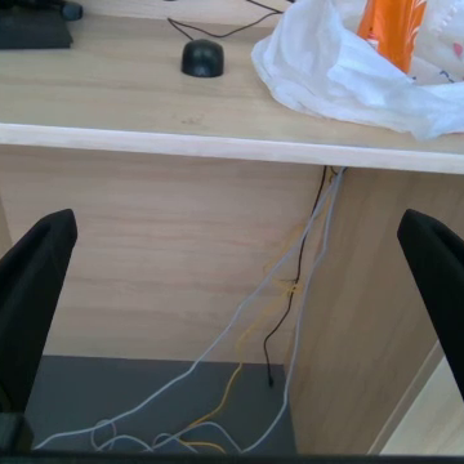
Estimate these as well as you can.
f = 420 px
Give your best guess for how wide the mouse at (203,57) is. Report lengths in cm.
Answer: about 4.9 centimeters
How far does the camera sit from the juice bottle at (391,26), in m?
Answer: about 0.444 meters
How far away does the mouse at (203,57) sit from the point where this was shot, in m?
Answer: about 0.487 meters
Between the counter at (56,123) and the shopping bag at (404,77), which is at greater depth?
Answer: the counter
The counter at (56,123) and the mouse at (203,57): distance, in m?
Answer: about 0.202 meters
